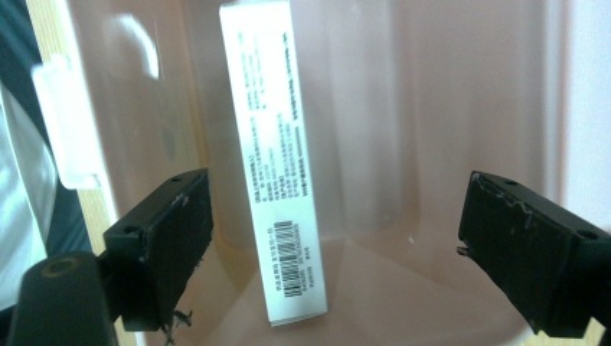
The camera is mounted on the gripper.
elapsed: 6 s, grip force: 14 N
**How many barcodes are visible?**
One

**pixel 549,265 or the long white carton located at 271,166 nearer to camera**
pixel 549,265

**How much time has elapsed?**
6 s

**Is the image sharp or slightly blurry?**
Slightly blurry

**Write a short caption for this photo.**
A slim white box with printed text lies in a translucent plastic bin between black gripper fingers.

